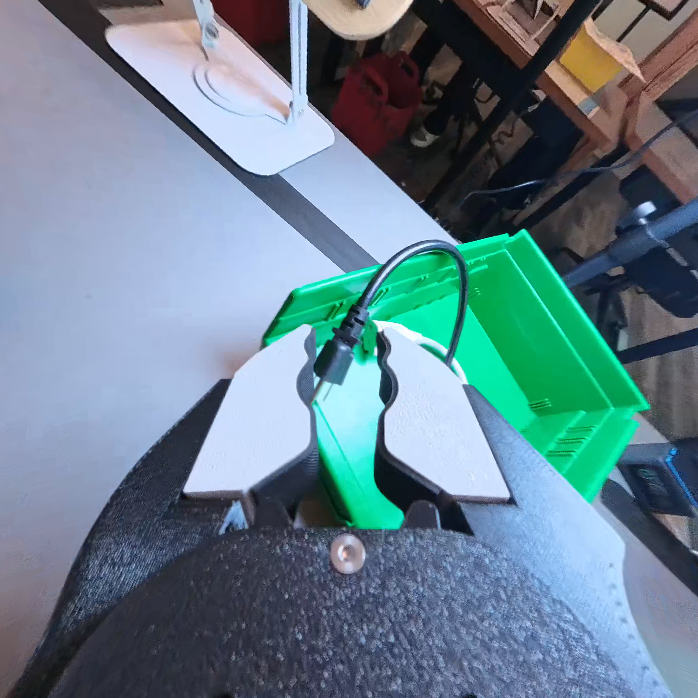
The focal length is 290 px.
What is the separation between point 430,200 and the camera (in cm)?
125.1

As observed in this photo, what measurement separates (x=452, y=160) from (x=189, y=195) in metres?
2.12

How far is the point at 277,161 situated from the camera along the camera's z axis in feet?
1.13

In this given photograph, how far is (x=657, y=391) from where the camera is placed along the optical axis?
6.181 ft

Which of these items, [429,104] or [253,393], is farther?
[429,104]

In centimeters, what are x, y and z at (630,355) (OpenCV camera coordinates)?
(170.4, 4.1, 177.2)

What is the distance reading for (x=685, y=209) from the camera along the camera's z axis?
0.967ft

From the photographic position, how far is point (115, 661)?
39 millimetres

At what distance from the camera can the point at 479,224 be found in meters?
1.72

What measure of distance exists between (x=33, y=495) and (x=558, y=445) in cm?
40.4

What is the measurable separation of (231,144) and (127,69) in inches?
5.00

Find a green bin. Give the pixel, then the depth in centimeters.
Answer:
(548, 340), 32.6 centimeters

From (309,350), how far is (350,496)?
5.03 inches

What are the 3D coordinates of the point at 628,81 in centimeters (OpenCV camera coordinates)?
(131.1, -125.6, 137.6)

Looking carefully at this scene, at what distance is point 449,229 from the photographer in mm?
1591

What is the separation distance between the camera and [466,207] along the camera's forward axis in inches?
70.55

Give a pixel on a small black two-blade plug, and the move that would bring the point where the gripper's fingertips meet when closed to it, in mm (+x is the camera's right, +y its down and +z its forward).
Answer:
(334, 360), offset (-7, 14, -1)

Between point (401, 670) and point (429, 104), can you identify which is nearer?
point (401, 670)

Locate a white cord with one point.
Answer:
(434, 345)

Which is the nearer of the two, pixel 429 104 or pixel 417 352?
pixel 417 352
